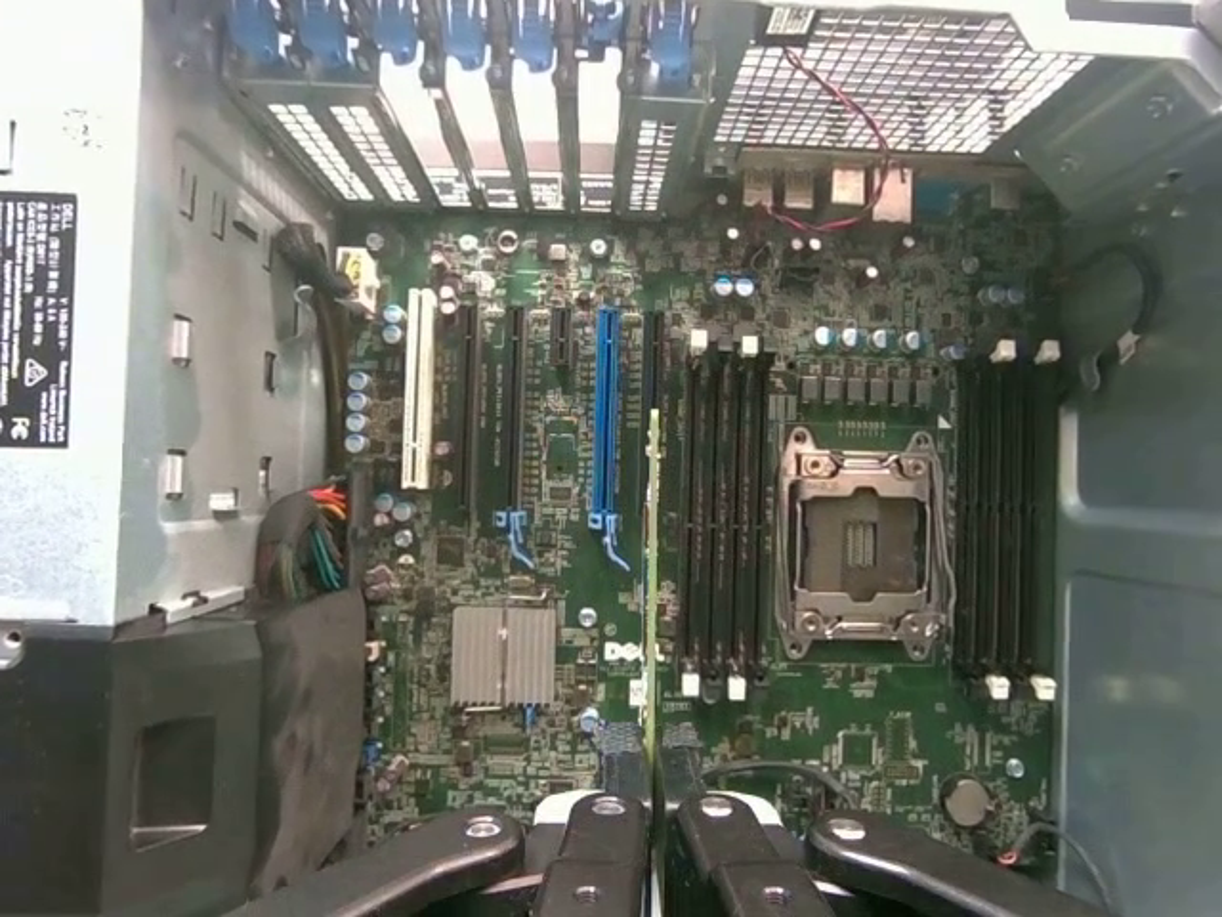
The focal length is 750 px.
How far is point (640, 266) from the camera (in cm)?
34.1
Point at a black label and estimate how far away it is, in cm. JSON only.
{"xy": [37, 316], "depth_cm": 18.7}
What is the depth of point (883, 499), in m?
0.34
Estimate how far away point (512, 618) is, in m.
0.33
